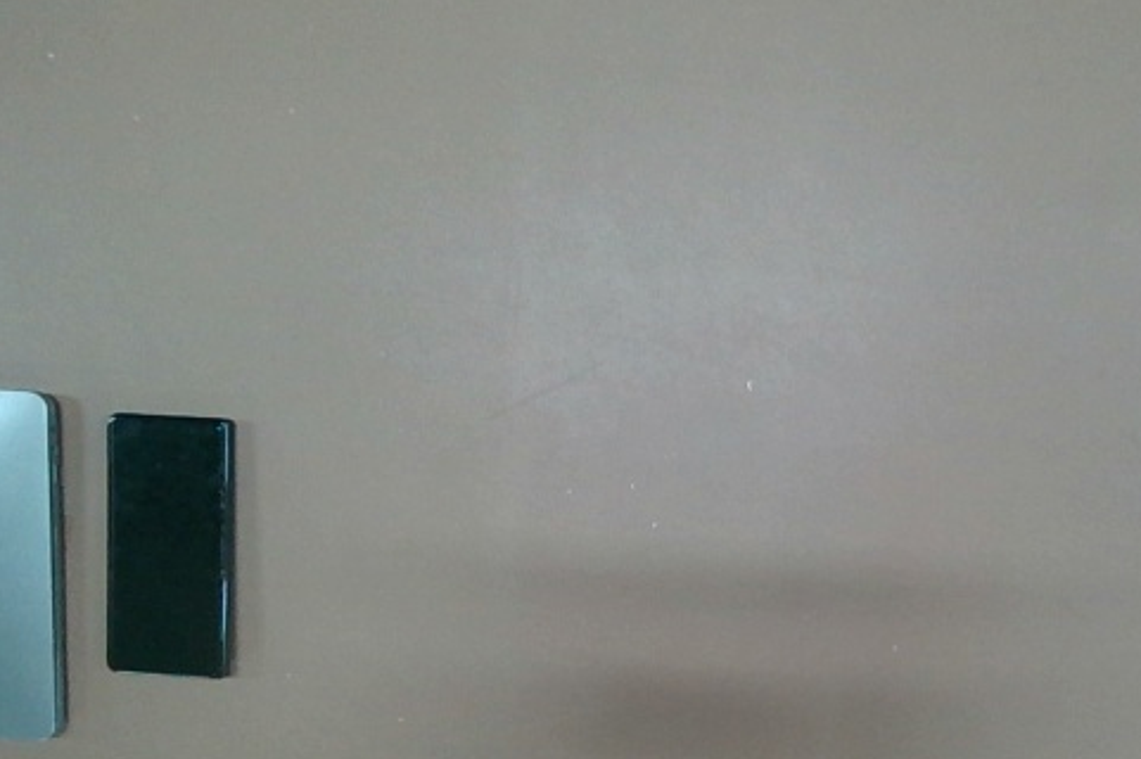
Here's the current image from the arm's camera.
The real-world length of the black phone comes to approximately 16 cm.
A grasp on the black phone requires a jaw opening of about 8 cm.
